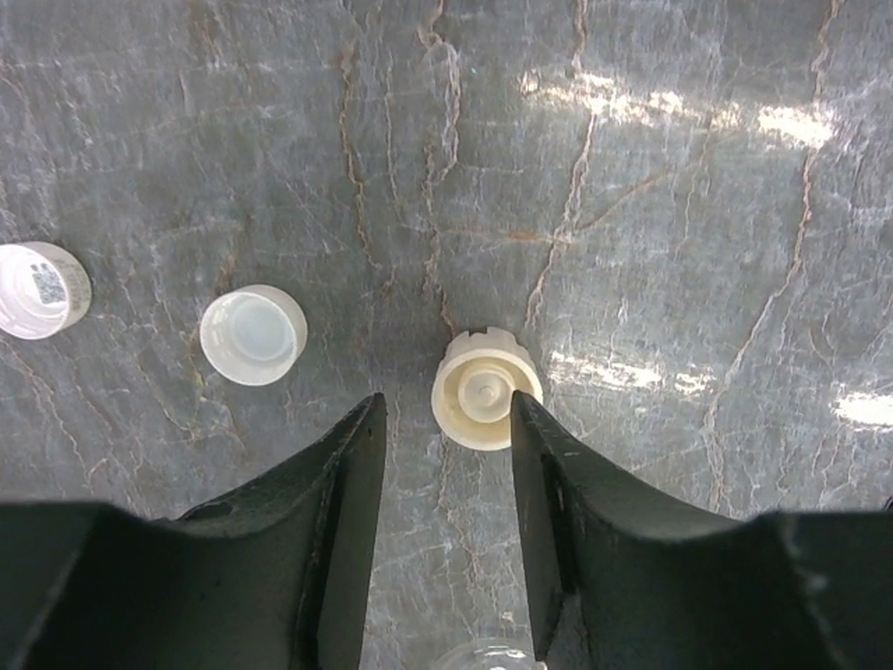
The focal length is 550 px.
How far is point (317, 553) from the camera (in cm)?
8.3
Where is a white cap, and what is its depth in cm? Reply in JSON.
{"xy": [253, 331], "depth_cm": 17.3}
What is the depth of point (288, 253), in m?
0.176
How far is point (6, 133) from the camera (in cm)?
16.9
